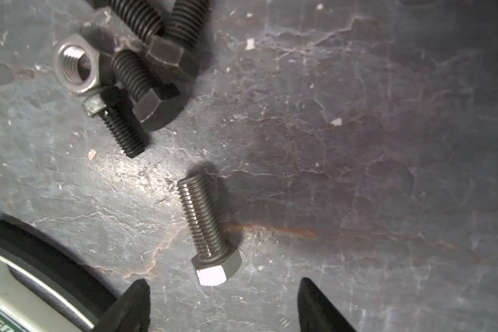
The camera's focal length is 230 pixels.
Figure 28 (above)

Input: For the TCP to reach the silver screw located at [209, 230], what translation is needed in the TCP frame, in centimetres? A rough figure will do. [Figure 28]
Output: left by 1, then up by 1, then forward by 3
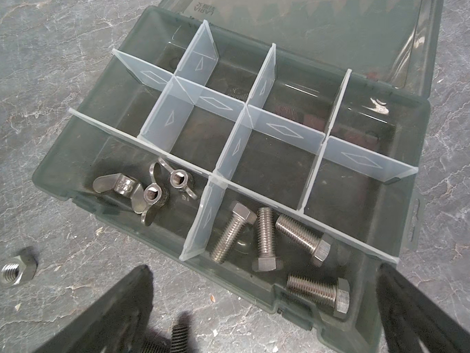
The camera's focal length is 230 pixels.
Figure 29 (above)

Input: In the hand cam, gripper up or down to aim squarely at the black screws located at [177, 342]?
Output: down
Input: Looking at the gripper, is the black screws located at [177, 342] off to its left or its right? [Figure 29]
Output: left
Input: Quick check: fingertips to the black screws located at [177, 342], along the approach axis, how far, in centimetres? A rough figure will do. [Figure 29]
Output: 4
